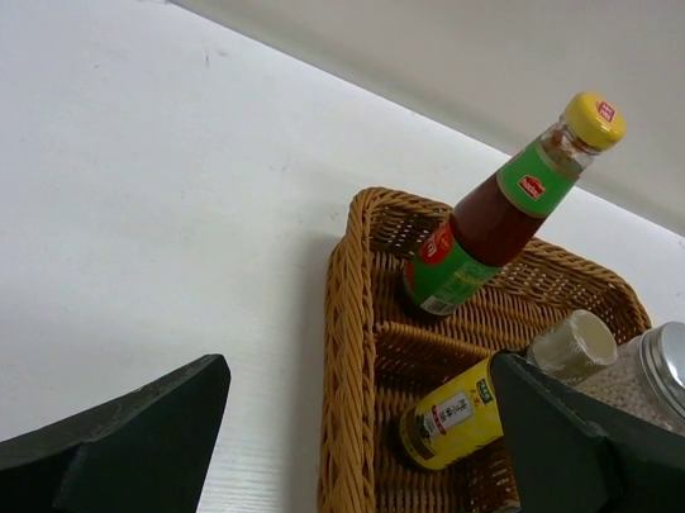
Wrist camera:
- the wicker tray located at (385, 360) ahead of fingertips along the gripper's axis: 10 cm
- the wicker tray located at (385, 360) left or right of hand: Right
